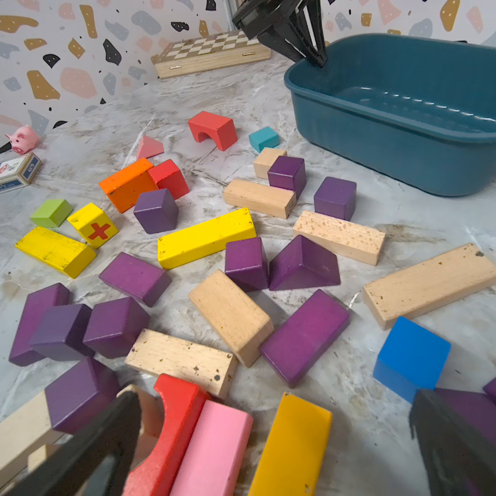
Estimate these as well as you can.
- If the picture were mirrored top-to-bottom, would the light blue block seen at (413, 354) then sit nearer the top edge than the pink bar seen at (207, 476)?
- no
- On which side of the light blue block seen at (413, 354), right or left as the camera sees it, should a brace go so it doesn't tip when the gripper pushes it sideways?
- right
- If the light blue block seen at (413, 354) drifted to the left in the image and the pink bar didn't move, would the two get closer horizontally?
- yes
